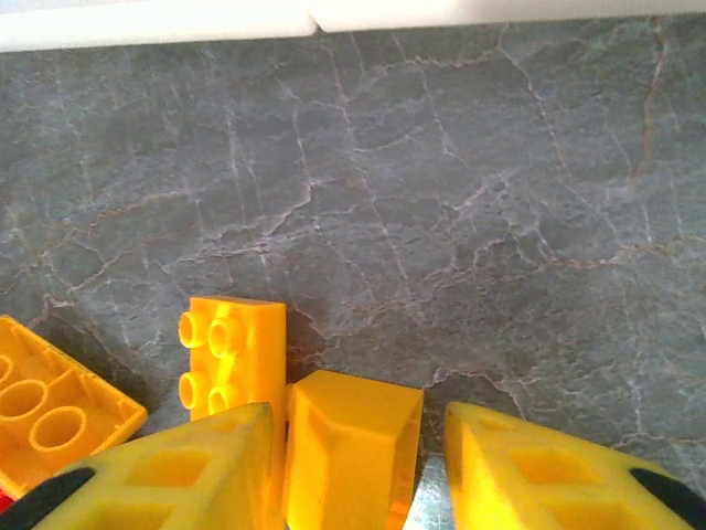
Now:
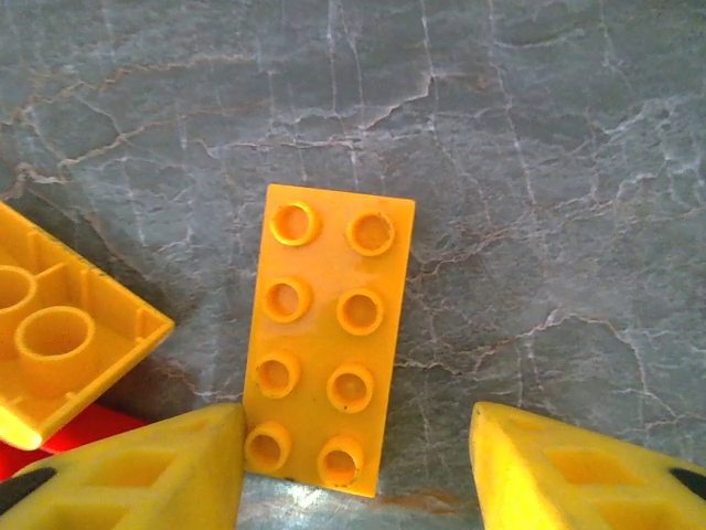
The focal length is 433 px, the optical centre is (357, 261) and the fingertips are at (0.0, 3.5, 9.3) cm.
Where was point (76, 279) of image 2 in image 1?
[77, 383]
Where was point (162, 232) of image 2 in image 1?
[140, 335]
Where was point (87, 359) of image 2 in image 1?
[80, 446]
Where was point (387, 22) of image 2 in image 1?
[273, 148]
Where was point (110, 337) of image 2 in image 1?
[99, 426]
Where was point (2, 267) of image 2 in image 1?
[24, 381]
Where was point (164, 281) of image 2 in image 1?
[146, 372]
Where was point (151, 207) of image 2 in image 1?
[130, 316]
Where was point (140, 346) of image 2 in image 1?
[118, 431]
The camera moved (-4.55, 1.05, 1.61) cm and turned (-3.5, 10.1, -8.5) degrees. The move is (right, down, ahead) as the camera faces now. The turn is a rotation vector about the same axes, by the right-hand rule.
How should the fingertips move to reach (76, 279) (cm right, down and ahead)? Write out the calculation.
Same point in image 1: (77, 383)
Lens distortion: small
Without the rotation = (77, 383) rotated by (3.5, -10.1, 8.5) degrees = (-57, 317)
Parallax in x = -57 - 76 = -133 px
Pixels from centre = -57 - 357 = -414 px
Depth = (focal length * move right - pixels from centre * move ahead) / parallax = (433 * (-4.55) - (-414) * 1.61) / (-133) = (-1970.15 - (-666.54)) / (-133) = -1303.61 / (-133) = 9.8 cm
Right of the camera = (x - centre x) * depth / focal length = (76 - 357) * 9.8 / 433 = -6.4 cm
Down from the camera = (y - centre y) * depth / focal length = (279 - 261) * 9.8 / 433 = 0.4 cm
From the fingertips = (right, down, depth) - fingertips = (-6.4, 0.4, 9.8) - (0.0, 3.5, 9.3) = (-6.4, -3.1, 0.5) cm
Would the fingertips close on that exact spot? no
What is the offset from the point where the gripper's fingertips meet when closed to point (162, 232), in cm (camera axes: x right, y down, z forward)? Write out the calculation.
Same point in image 1: (140, 335)
Lens distortion: small
Without the rotation = (140, 335) rotated by (3.5, -10.1, 8.5) degrees = (28, 273)
Parallax in x = 28 - 162 = -134 px
Pixels from centre = 28 - 357 = -329 px
Depth = (focal length * move right - pixels from centre * move ahead) / parallax = (433 * (-4.55) - (-329) * 1.61) / (-134) = (-1970.15 - (-529.69)) / (-134) = -1440.46 / (-134) = 10.7 cm
Right of the camera = (x - centre x) * depth / focal length = (162 - 357) * 10.7 / 433 = -4.8 cm
Down from the camera = (y - centre y) * depth / focal length = (232 - 261) * 10.7 / 433 = -0.7 cm
From the fingertips = (right, down, depth) - fingertips = (-4.8, -0.7, 10.7) - (0.0, 3.5, 9.3) = (-4.8, -4.2, 1.4) cm
Would the fingertips close on that exact spot? no
